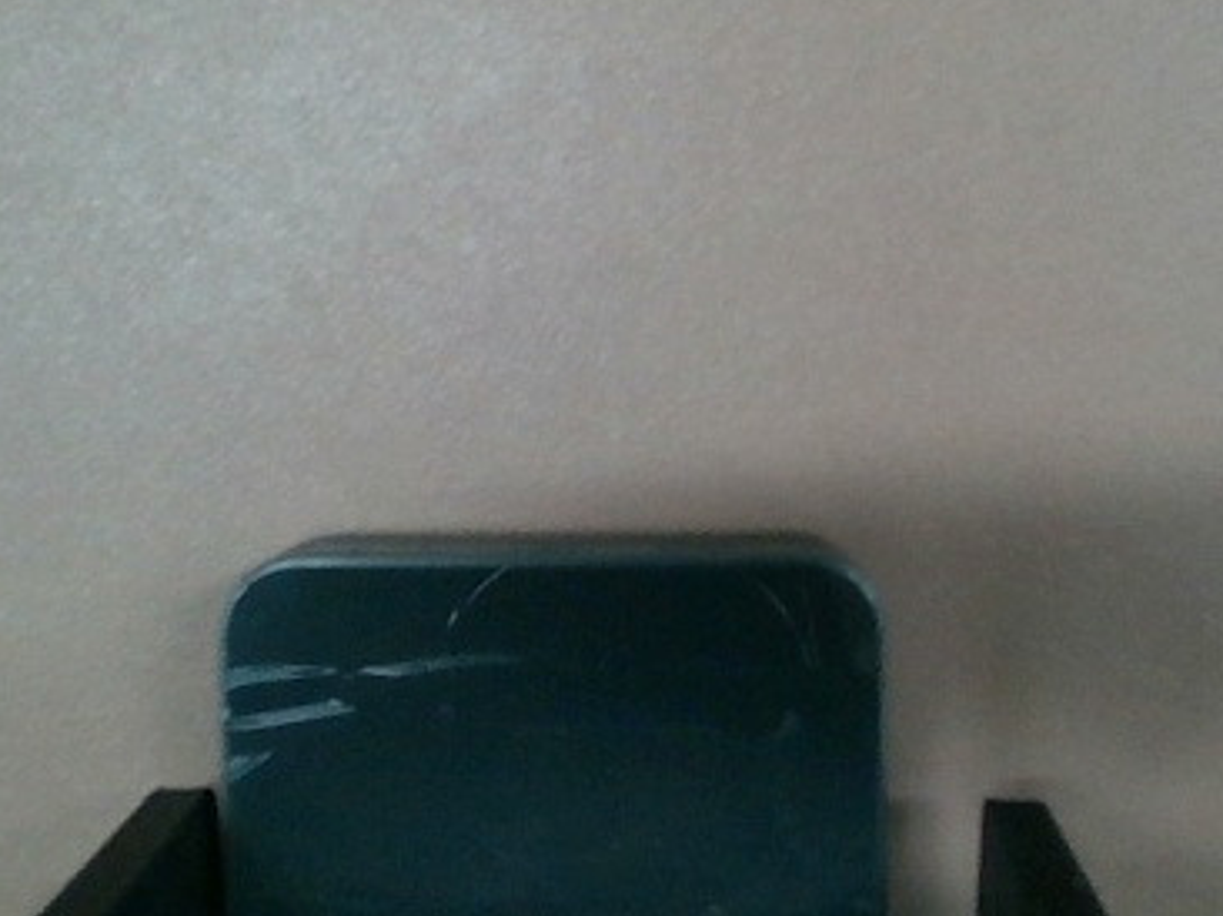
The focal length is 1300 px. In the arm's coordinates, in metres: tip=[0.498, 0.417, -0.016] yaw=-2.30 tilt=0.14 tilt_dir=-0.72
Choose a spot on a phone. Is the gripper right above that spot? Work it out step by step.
Phone: pixel (559, 874)
Spot straight below the gripper: (611, 830)
Gap right in the image ≈ -0.004 m
Gap up in the image ≈ 0.002 m
Image right, in the arm's axes = (cos(yaw), sin(yaw)) = (cos(-2.30), sin(-2.30)) = (-0.666, -0.746)
Image up, in the arm's axes = (-sin(yaw), cos(yaw)) = (0.746, -0.666)
Move = gap right × image right + gap up × image up = -0.004 × (-0.666, -0.746) + 0.002 × (0.746, -0.666) = (0.004, 0.002) m
Goal = tip + move = (0.498, 0.417) + (0.004, 0.002) = (0.502, 0.419) m
Length of the move = √(0.004² + 0.002²) = 0.004 m
Lined up (within 0.02 m)? 0.004 < 0.02, so yes
